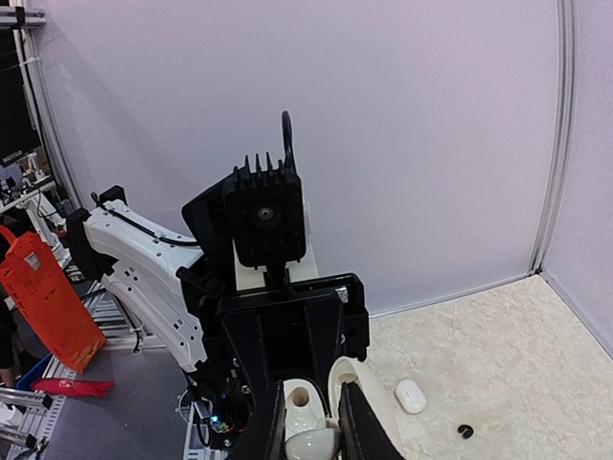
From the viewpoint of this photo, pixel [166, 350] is 655 mm away.
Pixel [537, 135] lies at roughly 560 mm from the camera.
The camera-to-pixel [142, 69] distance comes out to 442 mm.
